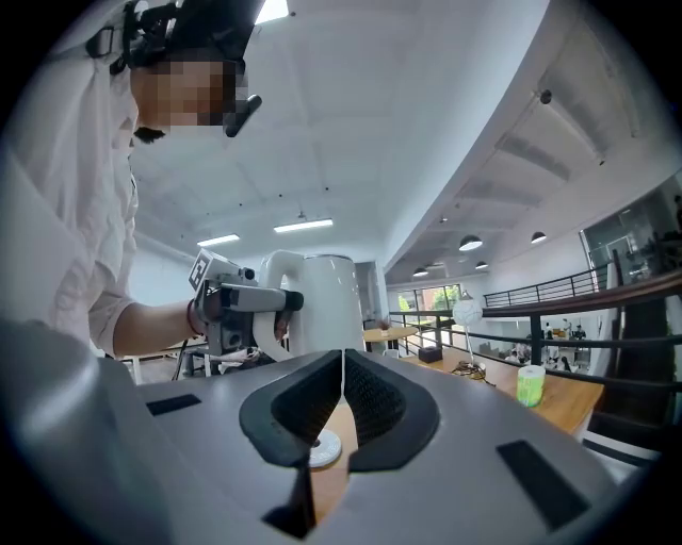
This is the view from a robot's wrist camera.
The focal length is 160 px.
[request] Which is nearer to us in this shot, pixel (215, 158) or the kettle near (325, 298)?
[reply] kettle near (325, 298)
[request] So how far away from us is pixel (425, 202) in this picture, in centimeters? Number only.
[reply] 174.5
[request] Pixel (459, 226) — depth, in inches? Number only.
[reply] 173.4
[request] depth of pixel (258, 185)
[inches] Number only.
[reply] 117.4
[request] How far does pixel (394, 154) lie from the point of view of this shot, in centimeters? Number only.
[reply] 233.0
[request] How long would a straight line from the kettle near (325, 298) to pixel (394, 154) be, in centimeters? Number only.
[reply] 306.3
